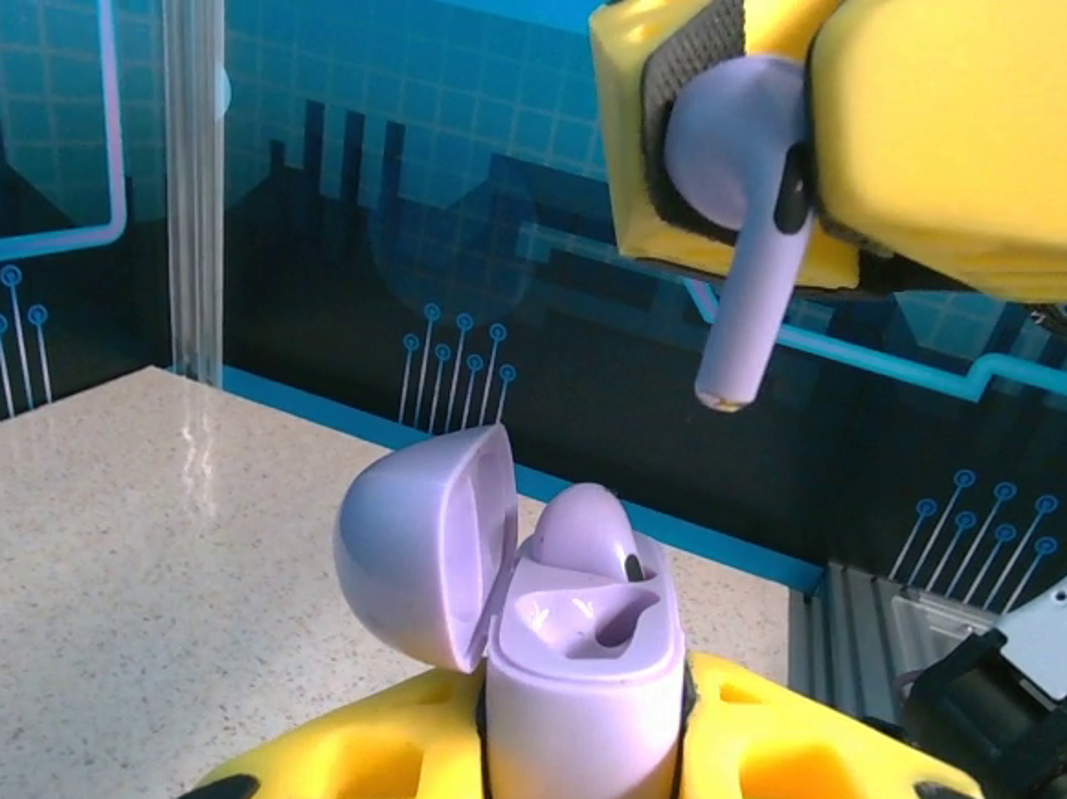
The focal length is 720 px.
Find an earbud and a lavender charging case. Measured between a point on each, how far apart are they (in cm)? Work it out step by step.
Earbud: at (583, 533), depth ≈ 8.4 cm
Lavender charging case: at (592, 753), depth ≈ 6.4 cm
Gap across the image ≈ 1.7 cm
Depth gap = 8.4 - 6.4 = 2.0 cm
Total distance = sqrt(gap across the image^2 + depth gap^2) = sqrt(1.7^2 + 2.0^2) = 2.6 cm
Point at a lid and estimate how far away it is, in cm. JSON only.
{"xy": [423, 550], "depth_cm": 6.6}
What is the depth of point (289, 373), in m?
0.815
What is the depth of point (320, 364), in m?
0.798
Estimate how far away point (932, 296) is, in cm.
59.7
